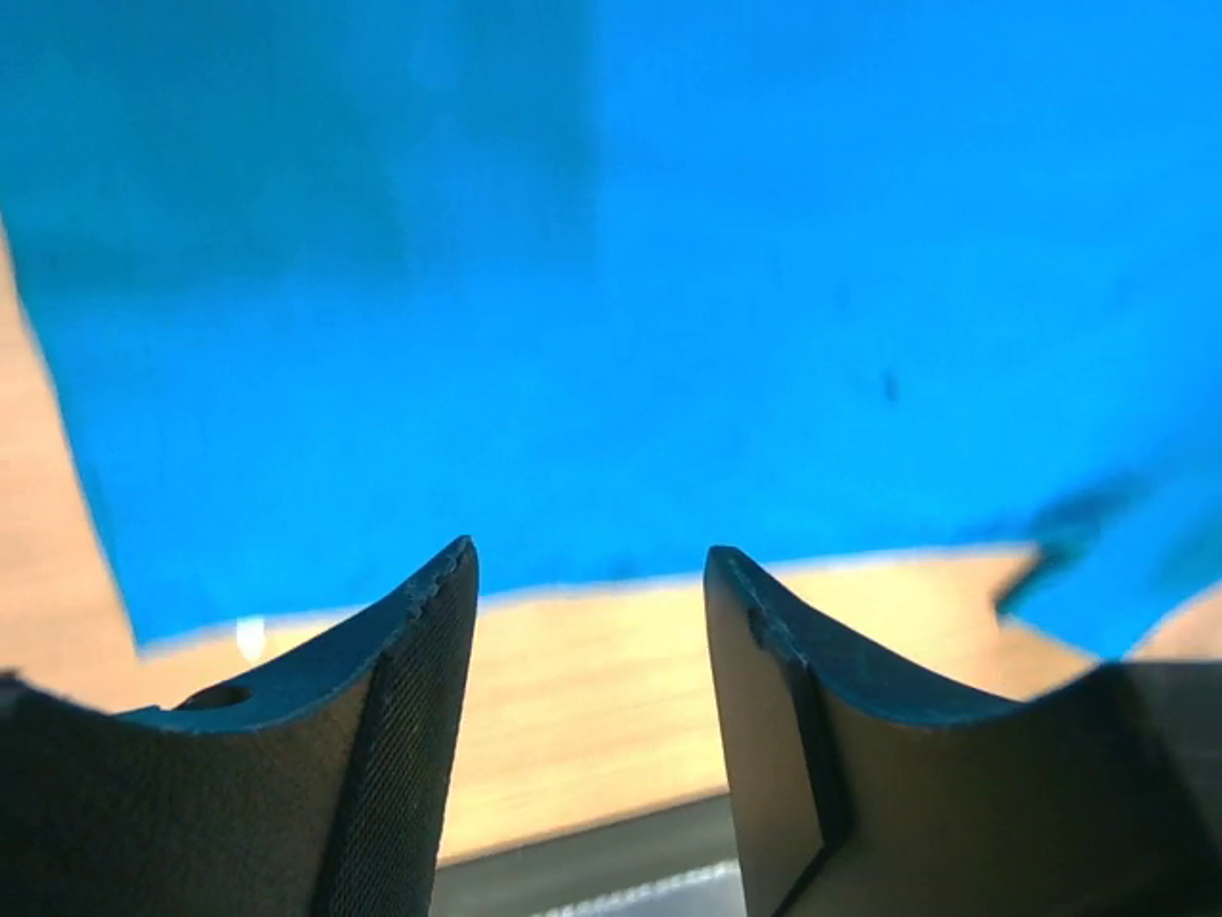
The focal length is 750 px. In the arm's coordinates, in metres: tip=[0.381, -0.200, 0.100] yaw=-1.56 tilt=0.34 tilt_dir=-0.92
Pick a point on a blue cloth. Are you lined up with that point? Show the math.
Blue cloth: pixel (608, 287)
Going straight down, the gripper lands at: (515, 345)
Error right in the picture ≈ 0.027 m
Error up in the picture ≈ 0.015 m
Picture right, in the arm's axes = (cos(yaw), sin(yaw)) = (cos(-1.56), sin(-1.56)) = (0.011, -1.000)
Picture up, in the arm's axes = (-sin(yaw), cos(yaw)) = (1.000, 0.011)
Move = error right × picture right + error up × picture up = 0.027 × (0.011, -1.000) + 0.015 × (1.000, 0.011) = (0.015, -0.027) m
New position = tip + move = (0.381, -0.200) + (0.015, -0.027) = (0.396, -0.227) m
Length of the move = √(0.015² + (-0.027)²) = 0.031 m
Lined up (within 0.02 m)? 0.031 ≥ 0.02, so no
